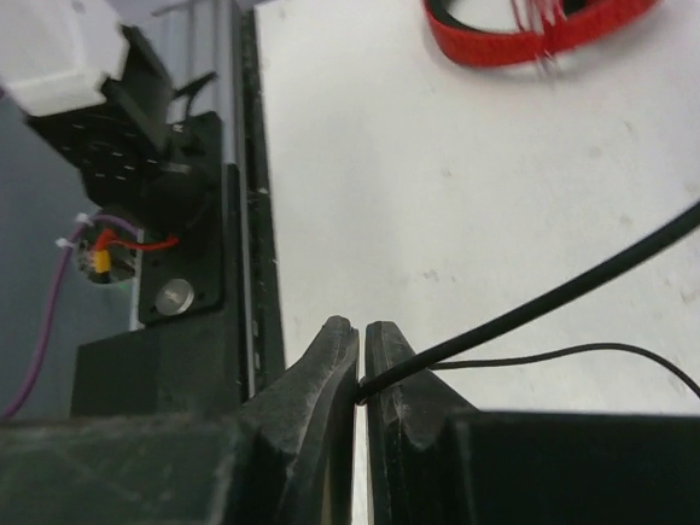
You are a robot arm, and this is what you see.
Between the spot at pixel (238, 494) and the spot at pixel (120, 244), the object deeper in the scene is the spot at pixel (120, 244).
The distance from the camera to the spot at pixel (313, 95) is 0.470 m.
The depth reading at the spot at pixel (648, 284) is 0.307 m.
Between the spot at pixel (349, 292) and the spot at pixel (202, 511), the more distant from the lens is the spot at pixel (349, 292).
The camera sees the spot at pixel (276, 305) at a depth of 0.380 m.
